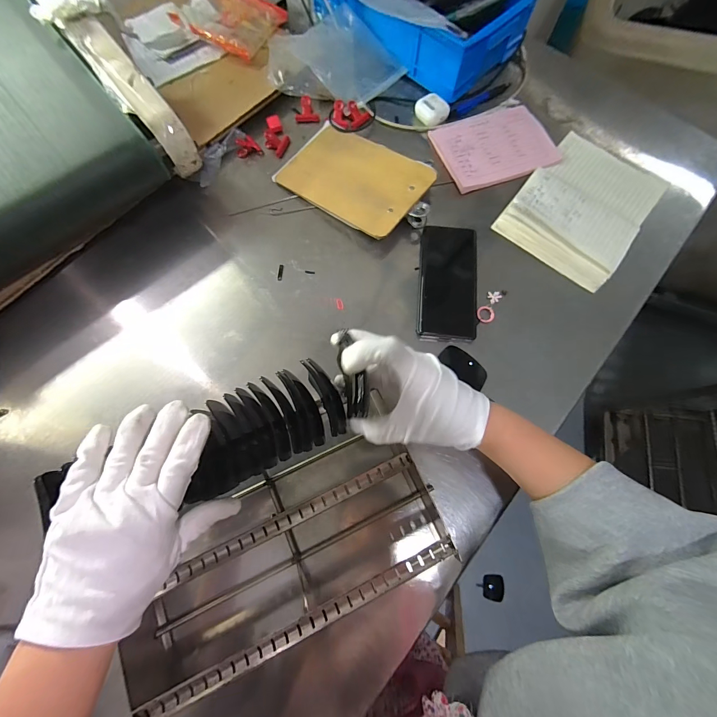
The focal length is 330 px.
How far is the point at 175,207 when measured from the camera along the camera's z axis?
51.1 centimetres

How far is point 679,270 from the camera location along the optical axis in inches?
46.83

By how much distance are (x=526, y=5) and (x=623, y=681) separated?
2.623 feet

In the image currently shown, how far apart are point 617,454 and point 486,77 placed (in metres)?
1.14

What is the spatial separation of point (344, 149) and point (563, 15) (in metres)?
1.09

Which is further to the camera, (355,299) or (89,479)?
(355,299)

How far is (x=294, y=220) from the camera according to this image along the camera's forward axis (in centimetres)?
48.8

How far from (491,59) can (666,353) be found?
1.46m

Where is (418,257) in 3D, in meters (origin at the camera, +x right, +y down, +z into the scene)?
(0.086, -0.145, 0.470)

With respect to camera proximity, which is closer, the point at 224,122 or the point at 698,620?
the point at 698,620

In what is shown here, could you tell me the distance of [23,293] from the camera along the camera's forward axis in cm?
44.0

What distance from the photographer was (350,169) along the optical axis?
49.0 cm

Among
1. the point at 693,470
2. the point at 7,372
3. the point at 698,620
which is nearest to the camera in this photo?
the point at 698,620

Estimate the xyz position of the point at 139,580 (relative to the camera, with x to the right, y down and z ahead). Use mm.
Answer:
(-151, 153, 226)

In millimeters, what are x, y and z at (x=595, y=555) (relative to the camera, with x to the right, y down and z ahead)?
(188, 156, 260)

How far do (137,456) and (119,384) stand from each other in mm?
215

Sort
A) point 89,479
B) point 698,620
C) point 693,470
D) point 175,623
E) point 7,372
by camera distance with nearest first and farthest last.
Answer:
point 698,620, point 89,479, point 175,623, point 7,372, point 693,470

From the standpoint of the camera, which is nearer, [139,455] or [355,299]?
[139,455]

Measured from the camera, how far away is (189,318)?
1.425ft

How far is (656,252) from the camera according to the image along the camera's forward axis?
1.500 feet

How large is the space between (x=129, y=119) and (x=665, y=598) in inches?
26.73

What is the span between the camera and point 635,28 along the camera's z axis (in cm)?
62.8

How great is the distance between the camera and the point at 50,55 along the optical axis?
40.5 centimetres
